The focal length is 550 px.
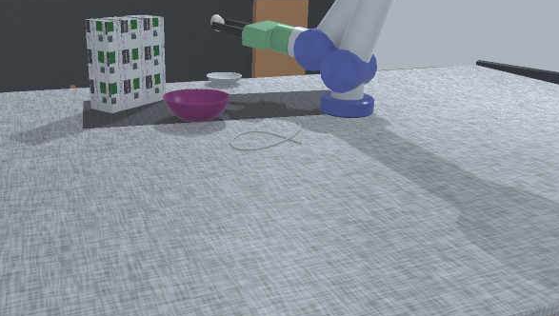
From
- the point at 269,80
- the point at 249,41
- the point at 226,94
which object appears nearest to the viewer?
the point at 226,94

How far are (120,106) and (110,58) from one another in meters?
0.108

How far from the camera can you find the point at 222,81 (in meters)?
1.456

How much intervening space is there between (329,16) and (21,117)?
68.5 cm

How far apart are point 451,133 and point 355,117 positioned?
0.205 m

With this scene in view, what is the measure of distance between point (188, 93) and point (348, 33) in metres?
0.370

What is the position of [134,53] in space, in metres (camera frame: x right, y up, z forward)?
(-0.317, 0.229, 1.197)

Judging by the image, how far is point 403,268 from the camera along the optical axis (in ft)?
2.019

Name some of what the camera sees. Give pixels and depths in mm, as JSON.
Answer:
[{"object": "bowl", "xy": [196, 110], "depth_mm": 1091}, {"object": "box", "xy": [126, 61], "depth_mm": 1180}]

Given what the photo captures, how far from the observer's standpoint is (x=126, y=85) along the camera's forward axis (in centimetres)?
119.5

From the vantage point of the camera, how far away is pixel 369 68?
3.945 feet

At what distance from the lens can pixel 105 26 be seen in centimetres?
111.8

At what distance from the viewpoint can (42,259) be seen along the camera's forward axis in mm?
609

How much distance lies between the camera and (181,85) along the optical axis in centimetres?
146.9

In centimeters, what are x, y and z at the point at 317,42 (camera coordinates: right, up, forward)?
(8.5, 25.7, 121.6)

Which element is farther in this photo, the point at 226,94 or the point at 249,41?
the point at 249,41

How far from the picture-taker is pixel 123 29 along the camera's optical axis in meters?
1.155
